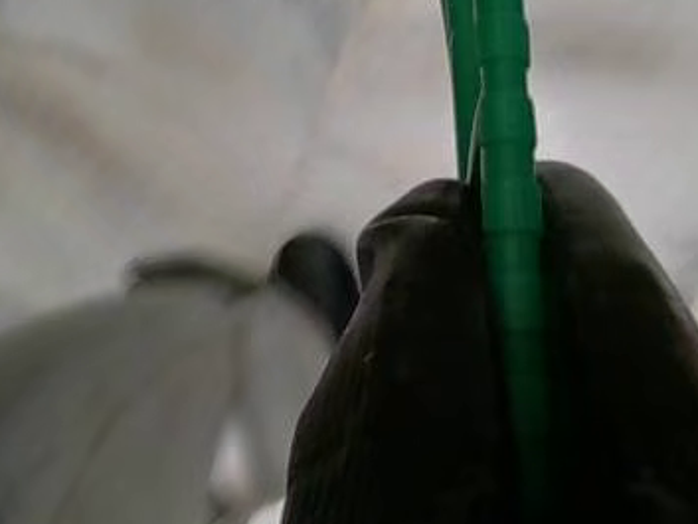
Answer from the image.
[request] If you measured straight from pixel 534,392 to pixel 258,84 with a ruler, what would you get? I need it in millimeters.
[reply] 582 millimeters
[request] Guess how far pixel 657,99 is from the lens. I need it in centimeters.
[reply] 59.9 centimeters
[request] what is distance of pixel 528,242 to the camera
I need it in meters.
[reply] 0.073 meters
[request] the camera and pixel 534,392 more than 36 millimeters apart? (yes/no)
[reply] Yes
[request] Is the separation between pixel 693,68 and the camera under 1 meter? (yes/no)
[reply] Yes
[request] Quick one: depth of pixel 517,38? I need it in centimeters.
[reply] 7.7 centimeters
